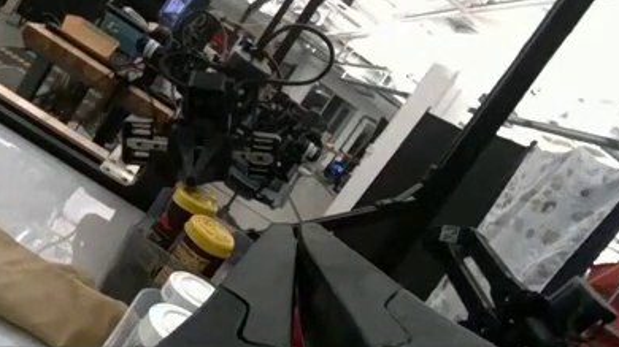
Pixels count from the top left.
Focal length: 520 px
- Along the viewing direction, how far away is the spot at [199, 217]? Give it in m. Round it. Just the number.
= 0.48
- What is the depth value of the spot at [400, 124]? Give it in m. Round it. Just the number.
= 4.08
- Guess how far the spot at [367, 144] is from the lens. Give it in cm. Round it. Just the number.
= 456
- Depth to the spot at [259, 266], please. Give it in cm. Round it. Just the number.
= 8
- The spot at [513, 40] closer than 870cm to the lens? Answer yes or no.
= Yes
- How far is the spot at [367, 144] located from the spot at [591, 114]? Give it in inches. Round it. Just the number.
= 68
